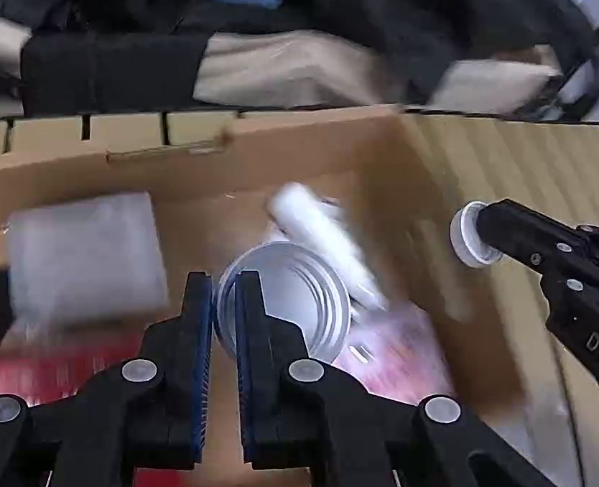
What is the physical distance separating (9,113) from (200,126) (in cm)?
21.7

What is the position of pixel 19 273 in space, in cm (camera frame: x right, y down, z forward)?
(-13.7, 2.0, 18.9)

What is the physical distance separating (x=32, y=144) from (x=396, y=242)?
0.875ft

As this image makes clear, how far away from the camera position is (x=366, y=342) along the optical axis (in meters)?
0.26

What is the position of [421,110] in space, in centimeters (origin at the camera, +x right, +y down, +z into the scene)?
(12.0, -12.1, 39.9)

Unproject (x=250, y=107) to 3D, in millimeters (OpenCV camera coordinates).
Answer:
(-42, -120, 378)

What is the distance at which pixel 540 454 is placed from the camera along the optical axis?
0.29 metres

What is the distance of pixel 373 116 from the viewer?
0.27 m

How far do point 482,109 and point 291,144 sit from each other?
11.86 inches

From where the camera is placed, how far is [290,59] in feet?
1.17

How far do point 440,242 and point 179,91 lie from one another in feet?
0.81

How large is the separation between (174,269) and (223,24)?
0.944ft

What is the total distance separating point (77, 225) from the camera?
0.21 metres

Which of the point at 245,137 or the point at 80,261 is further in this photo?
the point at 245,137

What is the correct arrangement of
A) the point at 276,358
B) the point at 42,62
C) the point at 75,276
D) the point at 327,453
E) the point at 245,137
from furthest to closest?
1. the point at 42,62
2. the point at 245,137
3. the point at 75,276
4. the point at 276,358
5. the point at 327,453

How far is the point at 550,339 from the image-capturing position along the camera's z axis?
34.0 cm

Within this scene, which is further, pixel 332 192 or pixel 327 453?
pixel 332 192

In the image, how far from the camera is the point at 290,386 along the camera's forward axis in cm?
7.8

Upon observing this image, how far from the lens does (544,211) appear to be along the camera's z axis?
0.40 m

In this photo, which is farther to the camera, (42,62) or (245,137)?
(42,62)

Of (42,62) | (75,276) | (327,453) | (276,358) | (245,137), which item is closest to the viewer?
(327,453)

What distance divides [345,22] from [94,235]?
288mm

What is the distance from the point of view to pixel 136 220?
21.9cm
